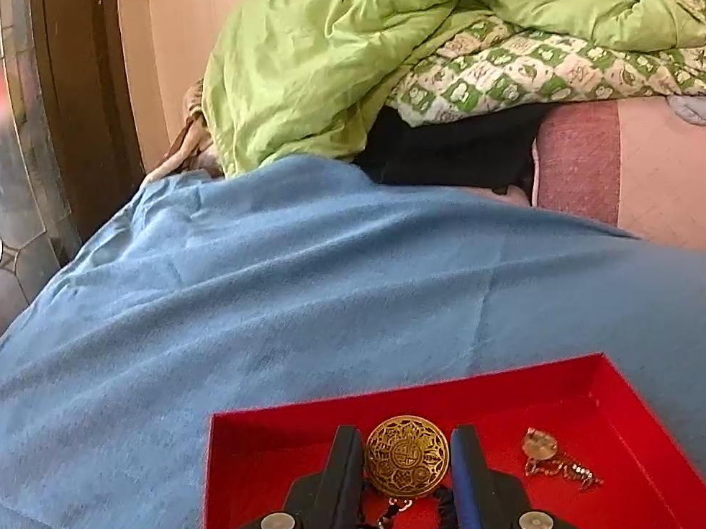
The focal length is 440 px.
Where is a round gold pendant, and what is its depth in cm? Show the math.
Position in the image: (409, 455)
Opposite edges: (407, 415), (407, 498)
Span in pixels = 498 - 415 = 83 px
Actual span ≈ 2.3 cm
Depth = focal length * actual span / span in pixels = 440 * 2.3 / 83 = 12.2 cm
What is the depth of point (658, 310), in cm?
35.9
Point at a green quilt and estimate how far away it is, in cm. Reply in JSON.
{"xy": [417, 16], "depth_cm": 48.8}
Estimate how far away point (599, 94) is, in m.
0.472
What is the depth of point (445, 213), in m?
0.453
